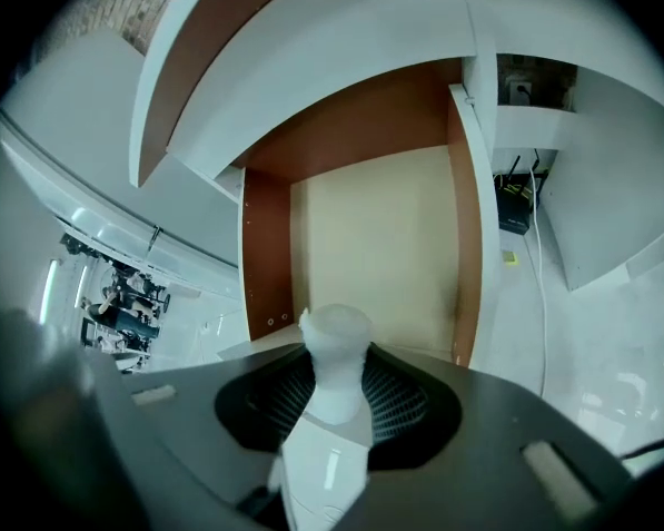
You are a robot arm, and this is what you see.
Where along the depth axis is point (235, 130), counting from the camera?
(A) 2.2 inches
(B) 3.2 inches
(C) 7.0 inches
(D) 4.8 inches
D
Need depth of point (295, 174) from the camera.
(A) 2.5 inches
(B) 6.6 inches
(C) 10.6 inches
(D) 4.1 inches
C
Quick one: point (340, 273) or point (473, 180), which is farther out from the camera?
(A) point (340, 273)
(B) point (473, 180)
A
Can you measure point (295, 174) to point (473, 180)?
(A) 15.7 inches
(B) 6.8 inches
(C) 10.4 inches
C
